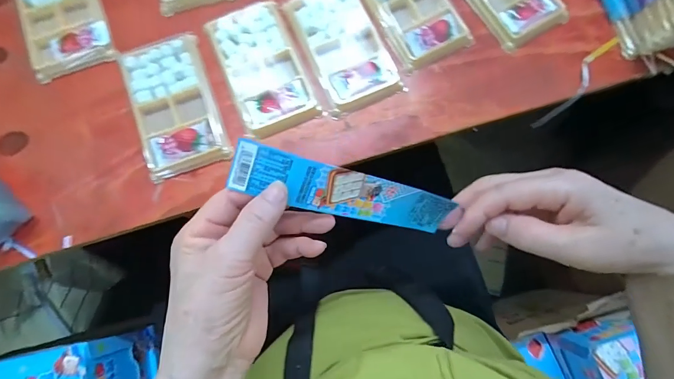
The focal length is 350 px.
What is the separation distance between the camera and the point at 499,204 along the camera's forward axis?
24.6 cm

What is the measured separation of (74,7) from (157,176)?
0.20m

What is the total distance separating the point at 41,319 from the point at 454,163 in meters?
1.12

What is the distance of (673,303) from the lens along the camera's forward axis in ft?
0.79

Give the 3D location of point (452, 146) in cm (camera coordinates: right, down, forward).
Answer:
(32.4, -11.9, 98.3)

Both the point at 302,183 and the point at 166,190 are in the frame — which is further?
the point at 166,190

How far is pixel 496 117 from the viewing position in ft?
1.14

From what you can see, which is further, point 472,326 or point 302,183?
point 472,326

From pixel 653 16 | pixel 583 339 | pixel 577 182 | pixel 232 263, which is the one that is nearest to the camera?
pixel 232 263

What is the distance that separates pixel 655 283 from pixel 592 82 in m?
0.21

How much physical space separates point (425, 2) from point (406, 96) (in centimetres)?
10.5

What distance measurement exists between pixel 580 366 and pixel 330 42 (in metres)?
0.68

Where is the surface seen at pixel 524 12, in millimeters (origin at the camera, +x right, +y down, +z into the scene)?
(193, -182, 362)

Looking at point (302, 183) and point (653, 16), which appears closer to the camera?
point (302, 183)

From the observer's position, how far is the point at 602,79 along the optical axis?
36.0cm

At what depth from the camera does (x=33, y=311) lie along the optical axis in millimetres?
850

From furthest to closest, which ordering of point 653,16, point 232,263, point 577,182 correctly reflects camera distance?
point 653,16 → point 577,182 → point 232,263

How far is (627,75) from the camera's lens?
1.192 ft

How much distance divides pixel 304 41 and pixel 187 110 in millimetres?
135

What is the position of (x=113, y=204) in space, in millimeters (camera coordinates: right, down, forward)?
(-214, 14, 337)

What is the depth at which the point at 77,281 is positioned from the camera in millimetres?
849

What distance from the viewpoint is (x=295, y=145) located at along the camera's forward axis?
0.35 m

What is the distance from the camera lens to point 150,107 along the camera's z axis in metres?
0.34
